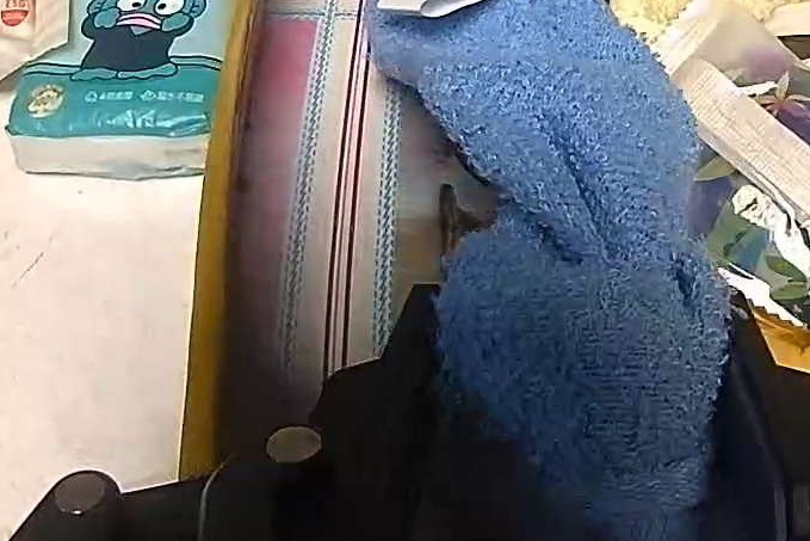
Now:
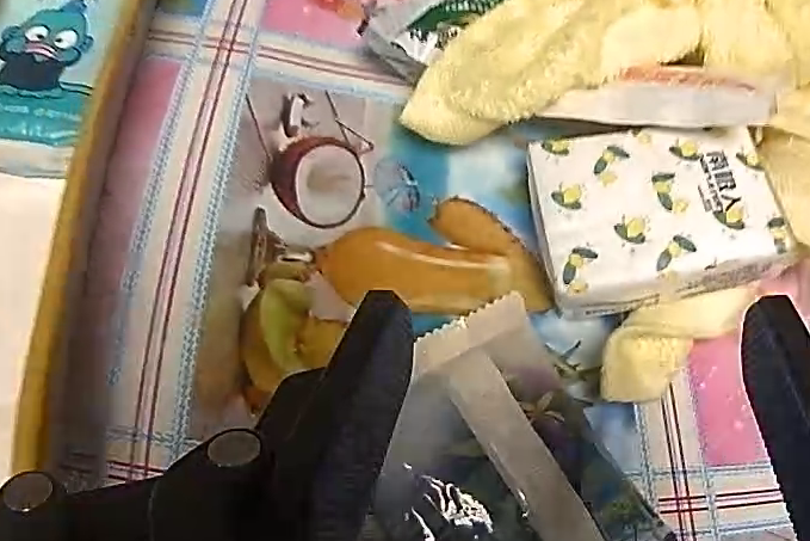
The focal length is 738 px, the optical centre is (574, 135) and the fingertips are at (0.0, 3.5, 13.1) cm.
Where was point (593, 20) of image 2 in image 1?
out of view
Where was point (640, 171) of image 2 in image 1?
out of view
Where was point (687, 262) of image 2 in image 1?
out of view
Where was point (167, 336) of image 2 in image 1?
[348, 348]
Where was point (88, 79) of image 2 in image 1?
[209, 47]
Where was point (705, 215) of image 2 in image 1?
out of view
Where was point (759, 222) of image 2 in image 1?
out of view
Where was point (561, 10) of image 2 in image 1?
out of view
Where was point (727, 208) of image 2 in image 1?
out of view
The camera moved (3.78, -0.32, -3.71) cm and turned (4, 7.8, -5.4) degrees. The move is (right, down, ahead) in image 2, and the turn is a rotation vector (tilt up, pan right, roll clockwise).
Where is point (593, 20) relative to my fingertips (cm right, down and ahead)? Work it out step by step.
Same point in image 1: out of view, so can't triangulate
Depth by eye: about 25.9 cm
Right of the camera = (x - centre x) * depth / focal length = (593 - 574) * 25.9 / 738 = 0.7 cm
Down from the camera = (y - centre y) * depth / focal length = (20 - 135) * 25.9 / 738 = -4.0 cm
Offset = (right, down, depth) - fingertips = (0.7, -4.0, 25.9) - (0.0, 3.5, 13.1) = (0.7, -7.5, 12.8) cm
Between the fingers? no
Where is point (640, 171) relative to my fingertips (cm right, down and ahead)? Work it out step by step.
Same point in image 1: out of view, so can't triangulate
Depth by eye: about 22.5 cm
Right of the camera = (x - centre x) * depth / focal length = (640 - 574) * 22.5 / 738 = 2.0 cm
Down from the camera = (y - centre y) * depth / focal length = (171 - 135) * 22.5 / 738 = 1.1 cm
Offset = (right, down, depth) - fingertips = (2.0, 1.1, 22.5) - (0.0, 3.5, 13.1) = (2.0, -2.4, 9.4) cm
Between the fingers? no
